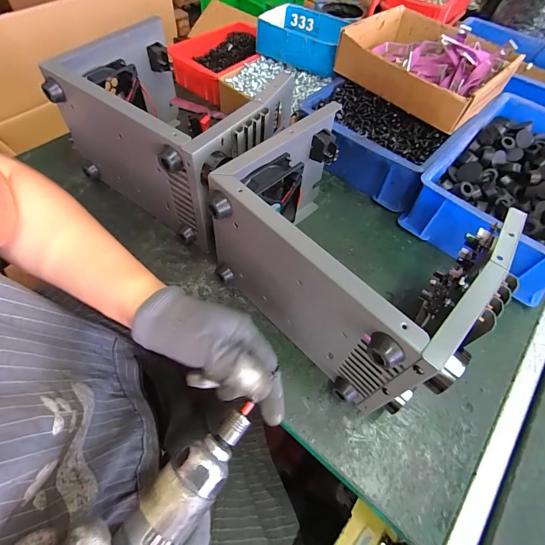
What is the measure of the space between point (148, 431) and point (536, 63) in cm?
96.4

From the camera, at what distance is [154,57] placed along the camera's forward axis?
0.458 metres

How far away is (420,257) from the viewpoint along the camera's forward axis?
44.3 centimetres

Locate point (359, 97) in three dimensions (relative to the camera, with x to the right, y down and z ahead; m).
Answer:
(0.136, -0.273, 0.513)

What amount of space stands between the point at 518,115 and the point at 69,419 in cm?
71.4

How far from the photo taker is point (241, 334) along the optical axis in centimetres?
27.1

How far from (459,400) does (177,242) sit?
372 mm

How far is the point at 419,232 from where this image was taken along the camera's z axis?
447mm

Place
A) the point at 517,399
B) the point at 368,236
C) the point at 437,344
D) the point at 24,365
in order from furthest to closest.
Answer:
the point at 368,236 > the point at 517,399 > the point at 24,365 > the point at 437,344

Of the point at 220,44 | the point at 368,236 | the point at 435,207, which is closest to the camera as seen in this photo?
the point at 435,207

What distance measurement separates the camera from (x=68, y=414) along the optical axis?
26.3cm

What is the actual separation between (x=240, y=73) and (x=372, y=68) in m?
0.223

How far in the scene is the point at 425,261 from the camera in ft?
1.447

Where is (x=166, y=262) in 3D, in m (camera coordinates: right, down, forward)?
(-0.130, -0.013, 0.404)

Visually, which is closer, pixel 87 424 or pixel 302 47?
pixel 87 424

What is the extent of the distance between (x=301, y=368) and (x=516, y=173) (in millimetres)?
400

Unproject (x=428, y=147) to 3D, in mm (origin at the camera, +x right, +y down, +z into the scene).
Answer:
(216, -173, 456)

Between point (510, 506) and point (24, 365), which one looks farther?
point (510, 506)

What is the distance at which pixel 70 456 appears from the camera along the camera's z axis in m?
0.288

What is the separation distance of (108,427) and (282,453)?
0.699m

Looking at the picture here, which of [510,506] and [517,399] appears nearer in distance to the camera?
[510,506]

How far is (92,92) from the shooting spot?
1.101ft

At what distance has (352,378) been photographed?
0.996 feet
